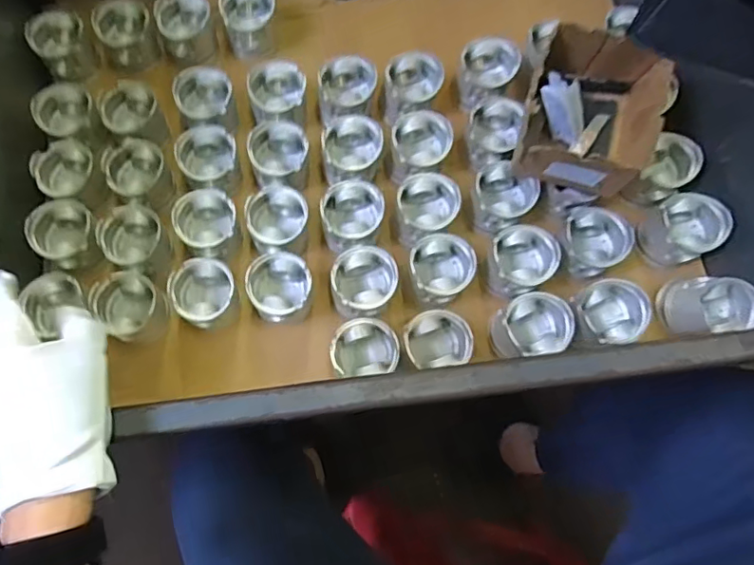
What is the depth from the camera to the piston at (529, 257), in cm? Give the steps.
Edge pixels: (487, 260), (562, 260)
Actual size across the view ≈ 11.2 cm
Size in pixels = 562 − 487 = 75 px
Focal length ≈ 540 px
Distance = focal length × actual size / size in pixels = 540 × 11.2 / 75 = 80.6 cm
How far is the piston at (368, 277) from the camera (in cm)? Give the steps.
Edge pixels: (363, 245), (363, 317)
Actual size across the view ≈ 10.6 cm
Size in pixels = 317 − 245 = 72 px
Distance = focal length × actual size / size in pixels = 540 × 10.6 / 72 = 79.5 cm
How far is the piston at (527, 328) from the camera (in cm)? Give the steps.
Edge pixels: (490, 324), (575, 324)
Actual size across the view ≈ 12.4 cm
Size in pixels = 575 − 490 = 85 px
Distance = focal length × actual size / size in pixels = 540 × 12.4 / 85 = 78.8 cm
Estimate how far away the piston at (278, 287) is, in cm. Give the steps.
Edge pixels: (277, 251), (277, 323)
Actual size across the view ≈ 10.8 cm
Size in pixels = 323 − 251 = 72 px
Distance = focal length × actual size / size in pixels = 540 × 10.8 / 72 = 81.0 cm
